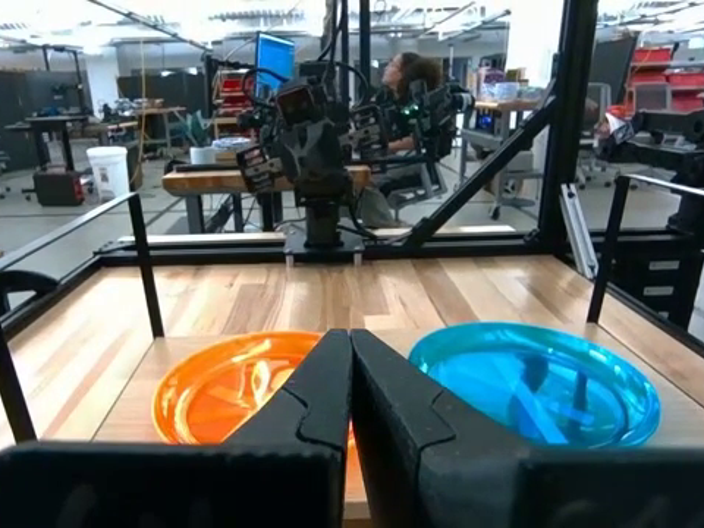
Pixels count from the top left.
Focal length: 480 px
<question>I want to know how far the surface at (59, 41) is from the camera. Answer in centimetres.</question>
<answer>410.6 centimetres</answer>
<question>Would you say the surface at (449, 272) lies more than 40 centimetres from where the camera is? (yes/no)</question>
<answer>Yes</answer>
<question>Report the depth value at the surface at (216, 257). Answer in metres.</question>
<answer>0.787 metres</answer>
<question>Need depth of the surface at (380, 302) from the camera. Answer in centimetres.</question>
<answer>62.8 centimetres</answer>
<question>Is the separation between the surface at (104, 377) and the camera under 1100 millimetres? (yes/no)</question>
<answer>Yes</answer>
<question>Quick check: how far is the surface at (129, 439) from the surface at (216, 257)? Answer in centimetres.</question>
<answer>50.7 centimetres</answer>
